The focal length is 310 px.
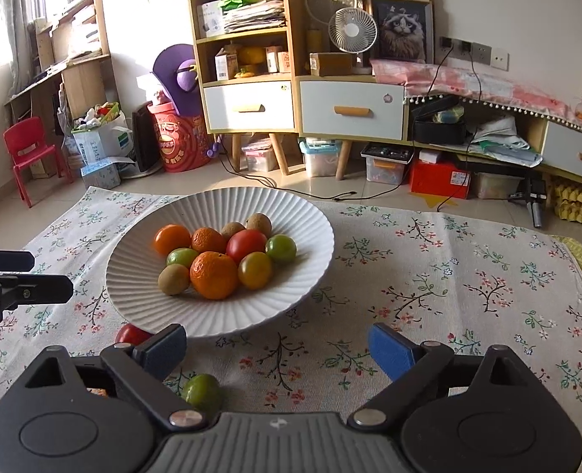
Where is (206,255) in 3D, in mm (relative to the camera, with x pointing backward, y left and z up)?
(-246, 68, -15)

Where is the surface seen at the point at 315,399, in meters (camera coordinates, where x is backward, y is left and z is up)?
(-0.184, -0.017, -0.106)

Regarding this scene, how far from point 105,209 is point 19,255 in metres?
0.265

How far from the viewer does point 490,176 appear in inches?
37.87

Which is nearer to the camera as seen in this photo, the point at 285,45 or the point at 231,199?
the point at 231,199

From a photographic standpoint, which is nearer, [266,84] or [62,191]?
[266,84]

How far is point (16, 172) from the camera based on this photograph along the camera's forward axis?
4.072ft

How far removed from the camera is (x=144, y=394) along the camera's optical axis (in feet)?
0.184

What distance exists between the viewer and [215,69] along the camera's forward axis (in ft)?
3.570

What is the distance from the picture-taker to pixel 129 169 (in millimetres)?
1387

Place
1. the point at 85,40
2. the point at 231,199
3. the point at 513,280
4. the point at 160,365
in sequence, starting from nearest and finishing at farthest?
the point at 160,365 → the point at 513,280 → the point at 231,199 → the point at 85,40

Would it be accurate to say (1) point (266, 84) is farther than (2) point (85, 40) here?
No

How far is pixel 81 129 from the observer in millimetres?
1254

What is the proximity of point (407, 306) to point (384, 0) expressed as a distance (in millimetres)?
1202

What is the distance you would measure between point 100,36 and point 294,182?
1450 mm

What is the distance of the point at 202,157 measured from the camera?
4.542 feet

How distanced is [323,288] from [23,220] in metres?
1.717

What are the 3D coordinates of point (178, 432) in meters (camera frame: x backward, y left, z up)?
(-0.047, 0.021, -0.036)

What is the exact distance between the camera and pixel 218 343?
223 millimetres

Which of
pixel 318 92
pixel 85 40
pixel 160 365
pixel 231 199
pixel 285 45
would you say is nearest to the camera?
pixel 160 365

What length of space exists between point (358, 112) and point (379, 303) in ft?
2.895

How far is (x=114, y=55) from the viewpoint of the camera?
135.4cm

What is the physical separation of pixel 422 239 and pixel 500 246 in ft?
0.315
